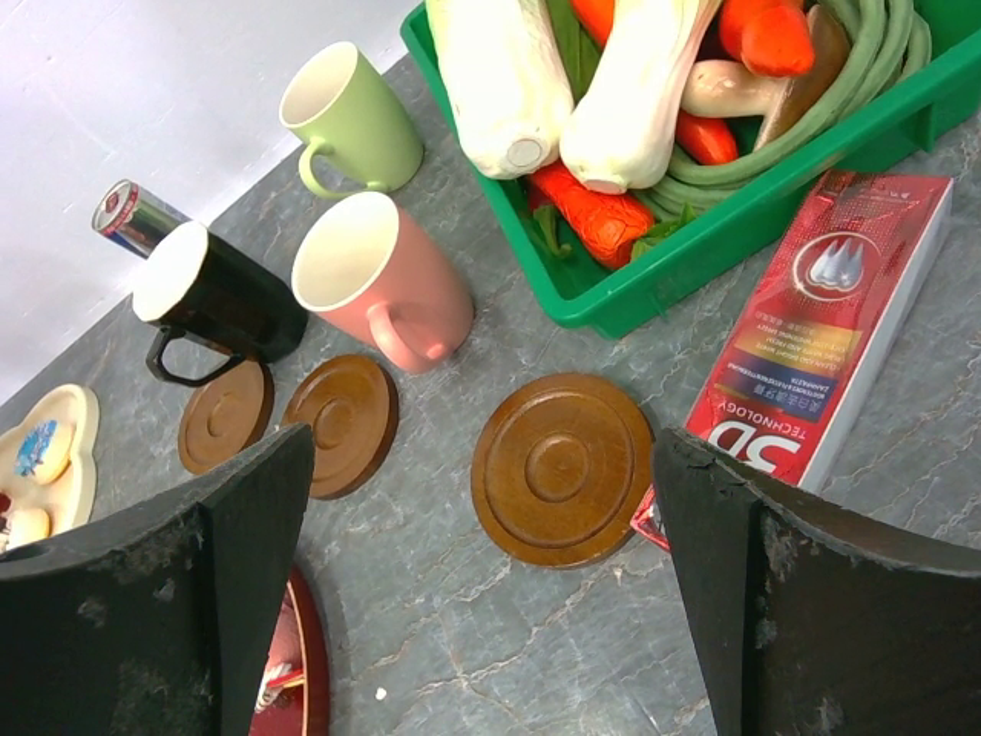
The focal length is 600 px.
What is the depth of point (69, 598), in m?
0.063
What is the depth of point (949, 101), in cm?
27.4
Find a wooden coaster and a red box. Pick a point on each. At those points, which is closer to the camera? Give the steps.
Wooden coaster: at (560, 468), depth ≈ 33.2 cm
Red box: at (820, 331), depth ≈ 25.7 cm
Compare the depths: 25.7 < 33.2
Closer to the camera: red box
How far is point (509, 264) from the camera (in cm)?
42.2
